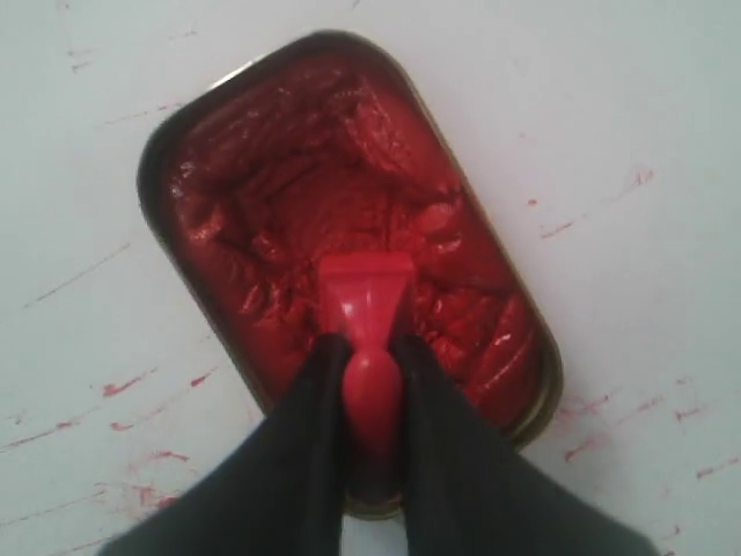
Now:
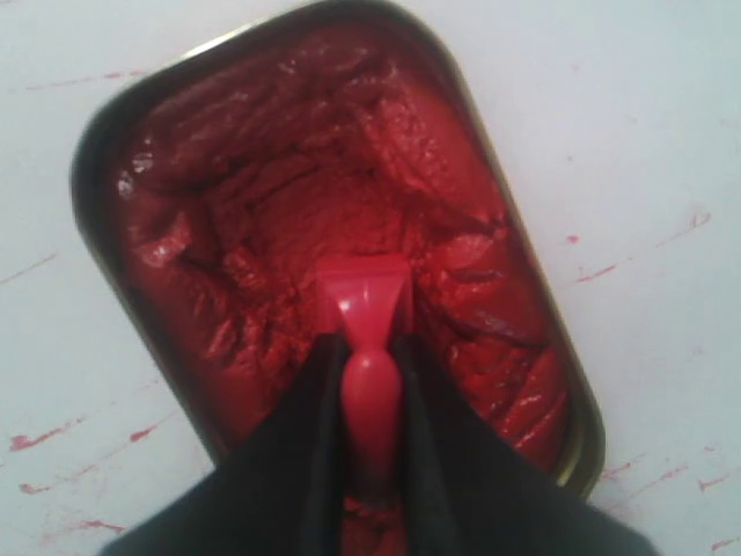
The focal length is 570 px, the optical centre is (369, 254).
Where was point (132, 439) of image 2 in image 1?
[193, 384]
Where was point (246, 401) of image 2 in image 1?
[273, 346]
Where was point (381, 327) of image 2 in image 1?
moved
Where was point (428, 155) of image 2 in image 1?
[395, 144]
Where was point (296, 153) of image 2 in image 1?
[298, 153]
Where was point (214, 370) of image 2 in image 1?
[248, 322]
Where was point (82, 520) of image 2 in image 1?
[159, 452]
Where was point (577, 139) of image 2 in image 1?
[528, 124]
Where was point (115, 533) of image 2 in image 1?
[184, 462]
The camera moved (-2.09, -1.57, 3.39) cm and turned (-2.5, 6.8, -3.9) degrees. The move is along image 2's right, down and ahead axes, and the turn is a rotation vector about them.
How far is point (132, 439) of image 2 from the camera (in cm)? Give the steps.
In image 1: (193, 384)
Lens distortion: small
Corrected for the turn = (193, 384) rotated by (2.5, -6.8, 3.9) degrees = (110, 348)
Disparity in y = 348 - 439 = -91 px
Pixels from centre = 348 - 254 = 94 px
Depth = (focal length · move down - pixels from centre · move ahead) / disparity = (570 · (-1.57) - 94 · 3.39) / (-91) = (-894.9 - 318.66) / (-91) = -1213.56 / (-91) = 13.3 cm
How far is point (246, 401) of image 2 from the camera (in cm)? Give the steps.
In image 1: (273, 346)
Lens distortion: small
Corrected for the turn = (273, 346) rotated by (2.5, -6.8, 3.9) degrees = (197, 314)
Disparity in y = 314 - 401 = -87 px
Pixels from centre = 314 - 254 = 60 px
Depth = (focal length · move down - pixels from centre · move ahead) / disparity = (570 · (-1.57) - 60 · 3.39) / (-87) = (-894.9 - 203.4) / (-87) = -1098.3 / (-87) = 12.6 cm
